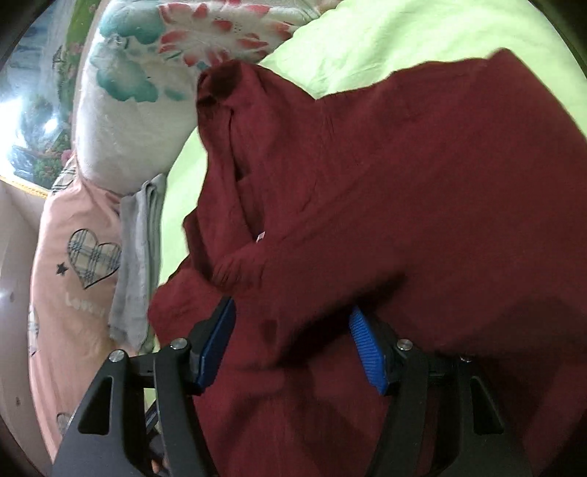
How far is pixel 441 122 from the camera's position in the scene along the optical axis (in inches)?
3.85

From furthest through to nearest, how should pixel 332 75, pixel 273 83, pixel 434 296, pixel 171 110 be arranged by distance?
pixel 171 110 → pixel 273 83 → pixel 332 75 → pixel 434 296

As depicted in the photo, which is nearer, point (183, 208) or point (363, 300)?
point (363, 300)

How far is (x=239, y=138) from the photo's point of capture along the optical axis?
0.881 ft

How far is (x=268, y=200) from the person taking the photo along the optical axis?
20.6 centimetres

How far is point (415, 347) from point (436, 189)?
0.082 m

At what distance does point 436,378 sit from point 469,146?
0.380 ft

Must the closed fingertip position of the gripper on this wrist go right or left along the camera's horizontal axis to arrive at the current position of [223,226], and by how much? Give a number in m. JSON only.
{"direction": "left", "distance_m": 0.071}

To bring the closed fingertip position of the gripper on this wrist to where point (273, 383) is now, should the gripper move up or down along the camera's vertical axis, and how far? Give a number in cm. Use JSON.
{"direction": "down", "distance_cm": 6.8}

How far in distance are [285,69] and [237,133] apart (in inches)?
4.52

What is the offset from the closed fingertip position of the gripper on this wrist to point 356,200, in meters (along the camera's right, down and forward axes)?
(0.041, -0.063, 0.006)

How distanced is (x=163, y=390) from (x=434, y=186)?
15.0 centimetres

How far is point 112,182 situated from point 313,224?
72.3 centimetres

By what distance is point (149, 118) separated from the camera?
14.67 inches

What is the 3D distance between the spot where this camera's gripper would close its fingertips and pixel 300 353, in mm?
42

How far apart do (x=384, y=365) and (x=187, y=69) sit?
1.580ft

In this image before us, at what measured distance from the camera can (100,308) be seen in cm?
49.3

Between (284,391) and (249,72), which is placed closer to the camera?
(284,391)

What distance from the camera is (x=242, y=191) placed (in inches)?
9.25

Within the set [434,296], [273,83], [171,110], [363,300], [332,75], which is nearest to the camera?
[434,296]

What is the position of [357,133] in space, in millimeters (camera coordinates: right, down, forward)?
(52, -83, 152)

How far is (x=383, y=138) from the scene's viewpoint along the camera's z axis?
13.2cm

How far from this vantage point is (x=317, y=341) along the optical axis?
0.447ft

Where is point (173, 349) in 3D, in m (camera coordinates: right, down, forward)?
(-0.044, 0.041, 0.071)

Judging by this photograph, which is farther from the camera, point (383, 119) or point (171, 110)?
point (171, 110)

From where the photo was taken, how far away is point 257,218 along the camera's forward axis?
21.4 cm

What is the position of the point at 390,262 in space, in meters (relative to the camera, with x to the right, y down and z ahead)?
(0.055, 0.011, 0.113)
